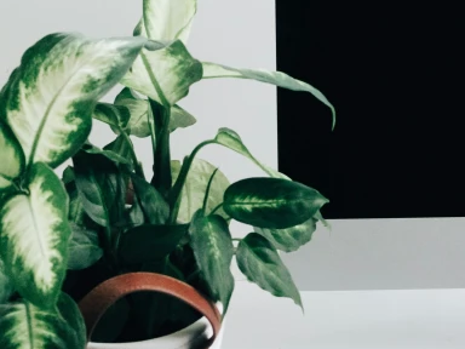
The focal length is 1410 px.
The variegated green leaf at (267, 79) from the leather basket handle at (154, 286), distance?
17.9 cm

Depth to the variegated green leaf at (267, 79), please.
107.4 cm

